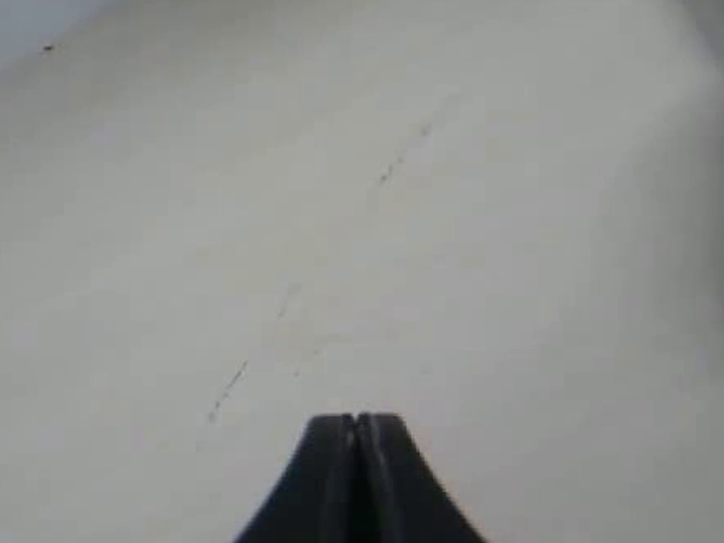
<question>Depth-wise, the surface at <645, 474> or the surface at <5, 285>: which comes first?</question>
<answer>The surface at <645, 474> is closer to the camera.</answer>
<question>Is the surface at <359, 348> less than 140 mm out from the lens? True or false?</question>
<answer>False.</answer>
<question>Camera-to-surface at <55, 134> range? Roughly is fine.</question>
<answer>562 mm, roughly.</answer>
<question>Please tell me the depth of the surface at <165, 46> as seen from the camera. Roughly is fine.</question>
<answer>The camera is 554 mm from the surface at <165, 46>.</answer>
<question>Report the depth value at the surface at <114, 451>. Roughly is fine.</question>
<answer>347 mm, roughly.</answer>
<question>what depth is the surface at <122, 157> at
Roughly is fine.</question>
<answer>The surface at <122, 157> sits about 494 mm away.</answer>
